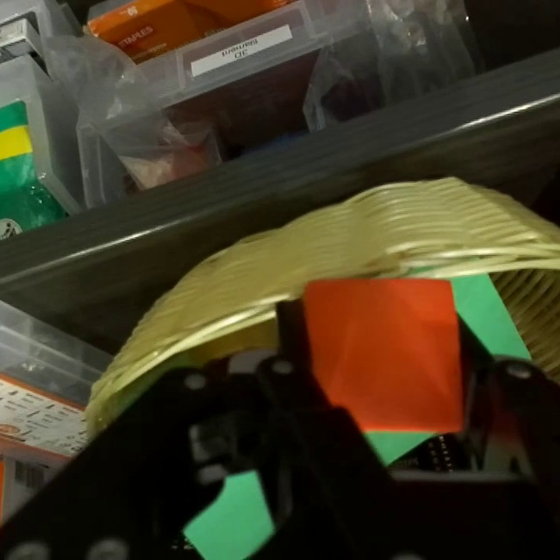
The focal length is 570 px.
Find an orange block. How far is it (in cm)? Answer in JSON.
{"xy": [380, 321], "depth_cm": 14.8}
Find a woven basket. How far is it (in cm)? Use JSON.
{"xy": [442, 228], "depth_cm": 19.3}
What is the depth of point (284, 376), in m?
0.123
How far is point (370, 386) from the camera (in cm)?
14.2
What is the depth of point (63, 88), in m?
0.456
